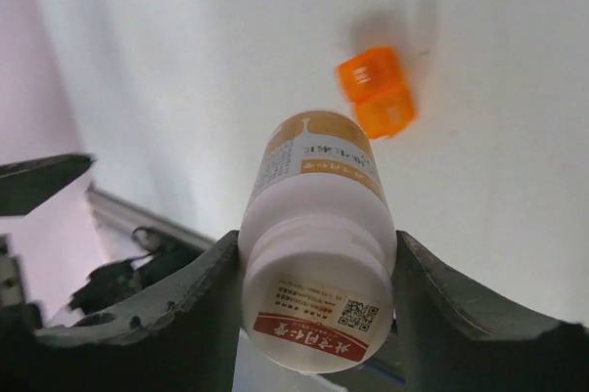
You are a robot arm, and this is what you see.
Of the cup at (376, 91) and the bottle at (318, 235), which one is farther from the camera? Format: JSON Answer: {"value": "cup"}
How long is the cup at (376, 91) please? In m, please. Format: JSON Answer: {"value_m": 0.061}
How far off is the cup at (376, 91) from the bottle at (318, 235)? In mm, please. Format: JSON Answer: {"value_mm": 202}
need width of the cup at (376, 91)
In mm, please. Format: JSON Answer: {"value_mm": 43}
